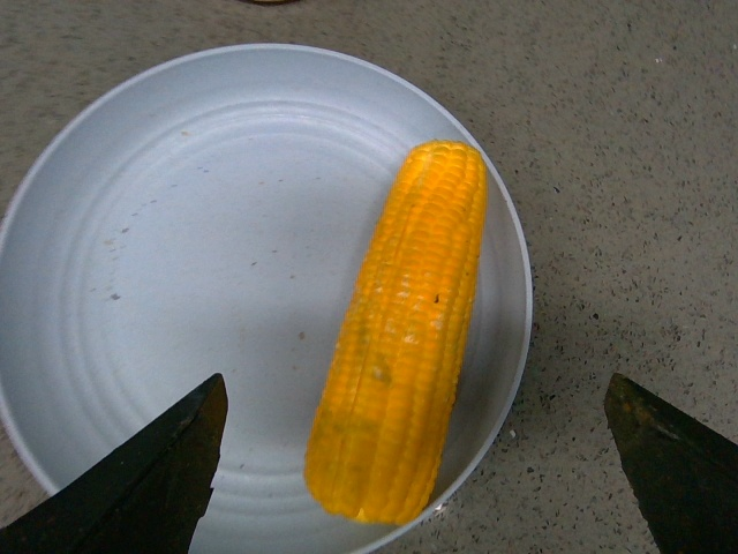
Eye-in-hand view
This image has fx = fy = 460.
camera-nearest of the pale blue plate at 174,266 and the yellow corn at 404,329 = the yellow corn
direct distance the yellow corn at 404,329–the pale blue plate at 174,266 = 11 cm
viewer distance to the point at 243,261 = 22 cm
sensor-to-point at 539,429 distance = 21 cm
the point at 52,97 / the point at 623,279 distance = 31 cm
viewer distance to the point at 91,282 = 20 cm
